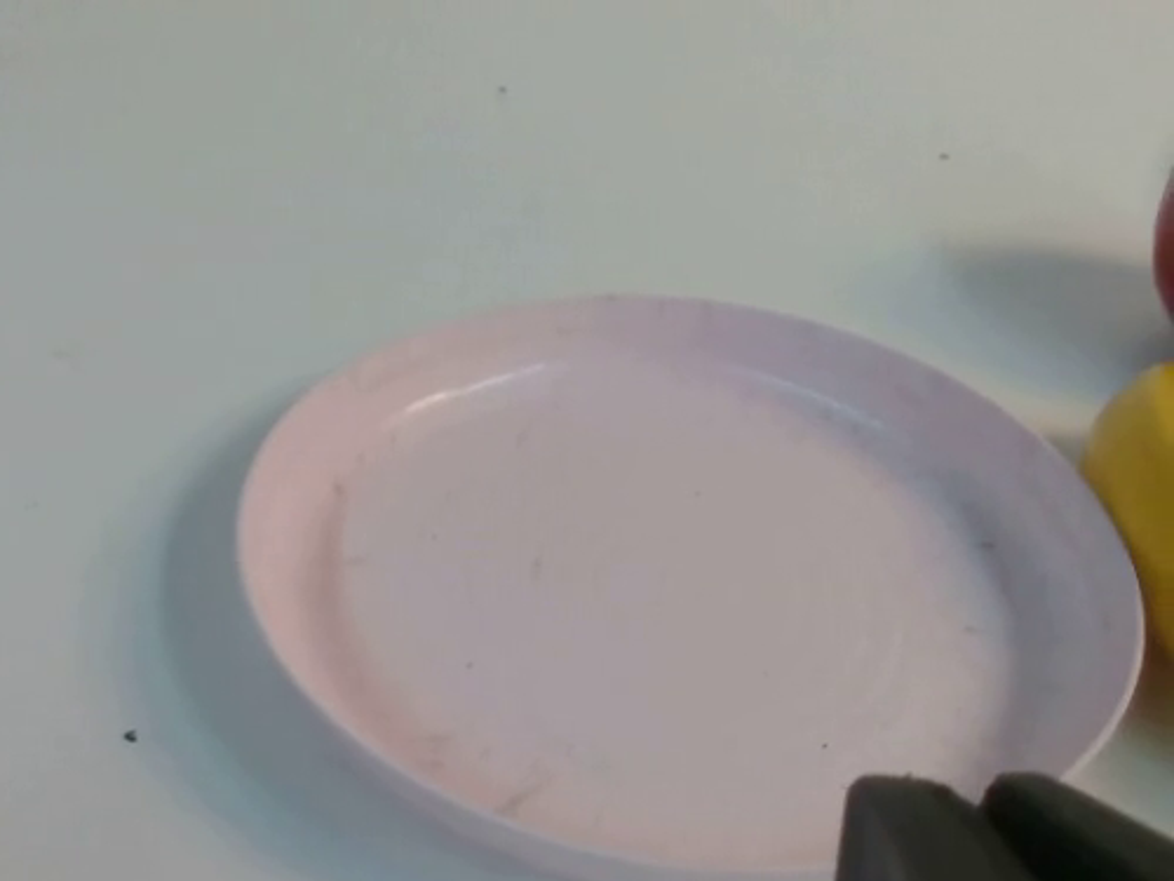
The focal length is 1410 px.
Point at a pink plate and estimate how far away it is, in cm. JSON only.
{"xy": [628, 574], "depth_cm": 32.0}
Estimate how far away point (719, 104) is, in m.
0.51
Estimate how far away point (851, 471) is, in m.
0.35
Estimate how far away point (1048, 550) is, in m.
0.31
